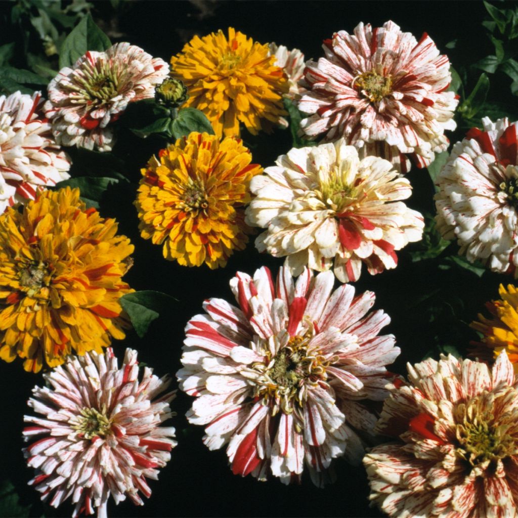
would the flower center near (289,374) be more than 1.5 cm across
Format: JSON
Answer: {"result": true}
would the orange and yellow zinnia near (197,199) be more than 4.7 cm across
Format: JSON
Answer: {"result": true}
What is the distance between the camera and the green leaf near (88,188)? I need it in cm. A rough figure will do. Format: JSON
Answer: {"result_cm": 44}
